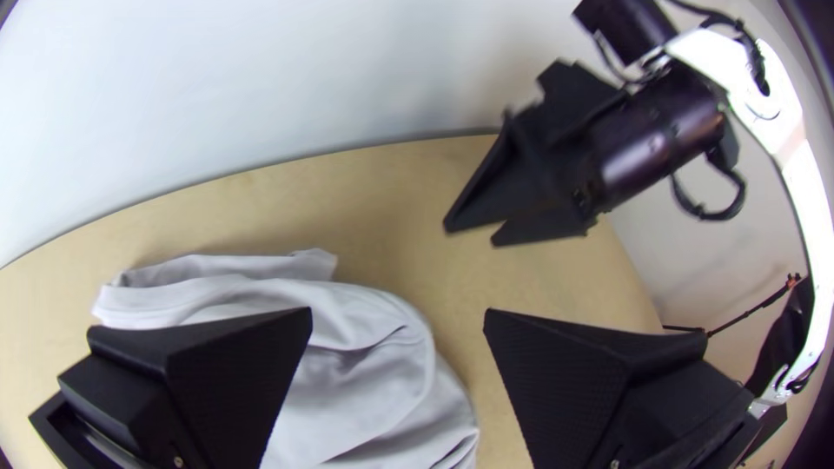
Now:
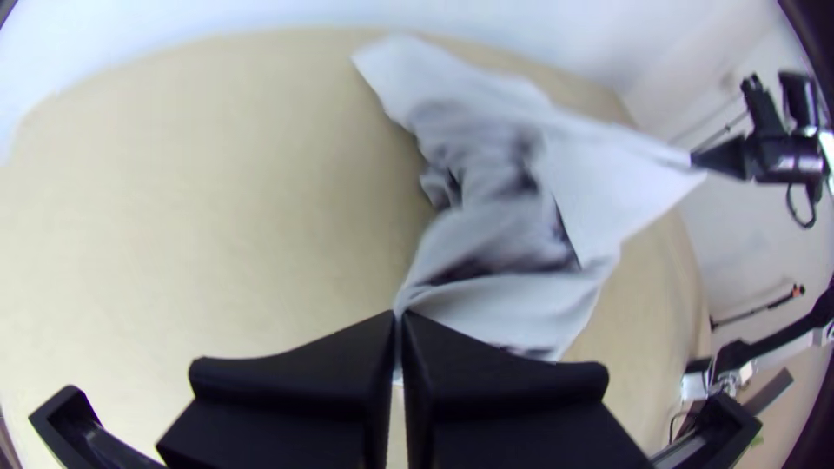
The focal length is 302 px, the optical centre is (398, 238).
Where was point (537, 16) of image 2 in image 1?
[405, 88]
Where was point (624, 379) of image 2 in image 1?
out of view
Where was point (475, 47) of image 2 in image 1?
[321, 163]
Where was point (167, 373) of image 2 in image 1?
out of view
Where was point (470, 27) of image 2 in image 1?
[315, 135]
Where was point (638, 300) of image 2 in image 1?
hidden
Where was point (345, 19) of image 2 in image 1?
[168, 181]
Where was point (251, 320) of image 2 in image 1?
out of view
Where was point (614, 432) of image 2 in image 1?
on the gripper
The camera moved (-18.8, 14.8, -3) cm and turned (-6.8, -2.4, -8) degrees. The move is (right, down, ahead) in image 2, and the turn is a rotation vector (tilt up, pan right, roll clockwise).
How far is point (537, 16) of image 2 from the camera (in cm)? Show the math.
Match in image 1: (405, 88)
Lens distortion: too large to triangulate
Depth: about 37.5 cm
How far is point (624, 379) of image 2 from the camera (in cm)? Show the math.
Match in image 1: out of view, so can't triangulate
Depth: about 25.6 cm
